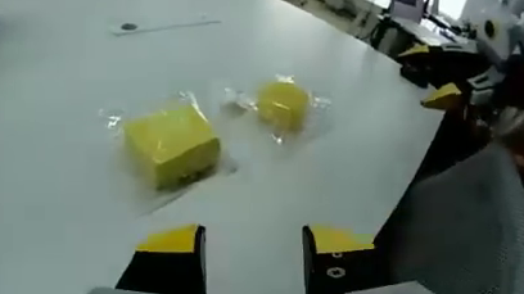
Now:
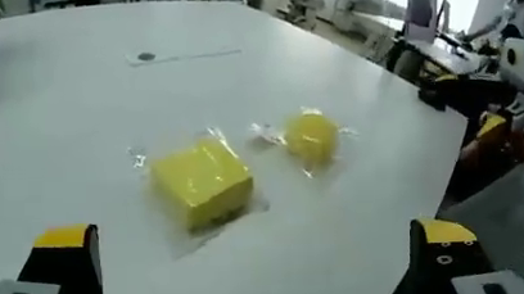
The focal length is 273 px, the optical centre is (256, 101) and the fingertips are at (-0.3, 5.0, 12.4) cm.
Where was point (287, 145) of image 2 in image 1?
[258, 111]
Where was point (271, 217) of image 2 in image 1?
[239, 178]
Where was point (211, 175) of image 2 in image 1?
[179, 135]
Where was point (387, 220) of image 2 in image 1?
[355, 186]
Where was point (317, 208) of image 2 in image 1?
[285, 172]
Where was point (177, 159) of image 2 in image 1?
[149, 121]
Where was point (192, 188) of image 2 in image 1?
[160, 147]
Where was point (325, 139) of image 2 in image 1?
[295, 106]
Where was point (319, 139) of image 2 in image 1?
[288, 105]
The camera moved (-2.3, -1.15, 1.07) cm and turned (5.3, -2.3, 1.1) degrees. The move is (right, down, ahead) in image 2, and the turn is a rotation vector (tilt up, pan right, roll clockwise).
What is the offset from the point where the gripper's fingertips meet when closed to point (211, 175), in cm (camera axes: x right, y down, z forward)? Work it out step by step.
Match in image 1: (179, 135)
Lens distortion: small
Corrected for the turn = (179, 135) rotated by (-5.3, 2.3, -1.1) degrees = (190, 162)
Shift in x = 190 - 211 = -21 px
Pixels from centre = 190 - 256 = -66 px
Depth = (focal length * move right - pixels from centre * move ahead) / shift = (273 * (-2.3) - (-66) * 1.07) / (-21) = (-627.9 - (-70.62)) / (-21) = -557.28 / (-21) = 26.5 cm
Right of the camera ~ -4.5 cm
Down from the camera ~ 7.4 cm
From the fingertips = (right, down, depth) - fingertips = (-4.5, 7.4, 26.5) - (-0.3, 5.0, 12.4) = (-4.2, 2.4, 14.1) cm
Between the fingers? no
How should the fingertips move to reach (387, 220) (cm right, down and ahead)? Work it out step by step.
Match in image 1: (355, 186)
Lens distortion: too large to triangulate
Depth ~ 29.5 cm
Right of the camera ~ 16.7 cm
Down from the camera ~ 15.2 cm
From the fingertips = (right, down, depth) - fingertips = (16.7, 15.2, 29.5) - (-0.3, 5.0, 12.4) = (17.0, 10.2, 17.1) cm
Between the fingers? no
